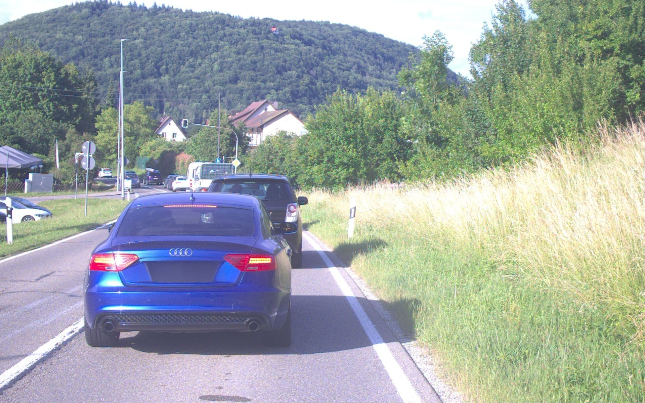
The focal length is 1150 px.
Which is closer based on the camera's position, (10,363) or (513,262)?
(10,363)

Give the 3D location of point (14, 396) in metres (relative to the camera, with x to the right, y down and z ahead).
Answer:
(-2.10, 1.36, 7.93)

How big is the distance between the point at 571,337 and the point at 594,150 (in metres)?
17.5

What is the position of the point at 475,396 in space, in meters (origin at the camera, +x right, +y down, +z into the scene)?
(1.06, 1.34, 7.81)

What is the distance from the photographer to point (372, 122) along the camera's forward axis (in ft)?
224

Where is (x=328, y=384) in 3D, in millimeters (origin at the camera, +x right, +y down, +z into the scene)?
(58, 1393, 8636)

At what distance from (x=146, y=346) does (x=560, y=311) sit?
12.7 feet

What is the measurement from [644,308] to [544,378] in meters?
3.01

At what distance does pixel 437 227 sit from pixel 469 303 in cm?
1163

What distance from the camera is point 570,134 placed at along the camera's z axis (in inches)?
1066

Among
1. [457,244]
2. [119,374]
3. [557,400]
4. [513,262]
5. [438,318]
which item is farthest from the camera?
[457,244]

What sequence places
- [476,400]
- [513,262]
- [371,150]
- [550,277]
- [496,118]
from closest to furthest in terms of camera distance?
[476,400]
[550,277]
[513,262]
[496,118]
[371,150]

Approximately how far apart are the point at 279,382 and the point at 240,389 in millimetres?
524

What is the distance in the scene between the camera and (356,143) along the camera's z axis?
67310mm

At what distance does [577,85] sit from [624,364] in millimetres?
19650

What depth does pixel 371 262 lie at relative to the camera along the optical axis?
63.4ft

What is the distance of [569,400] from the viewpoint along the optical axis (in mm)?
6866

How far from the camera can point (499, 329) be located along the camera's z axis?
33.1ft

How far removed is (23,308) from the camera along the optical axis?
1323cm

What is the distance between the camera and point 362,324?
1203 centimetres

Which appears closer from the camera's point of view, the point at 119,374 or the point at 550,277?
the point at 119,374

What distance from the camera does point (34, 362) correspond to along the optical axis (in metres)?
9.48

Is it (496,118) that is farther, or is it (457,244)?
(496,118)
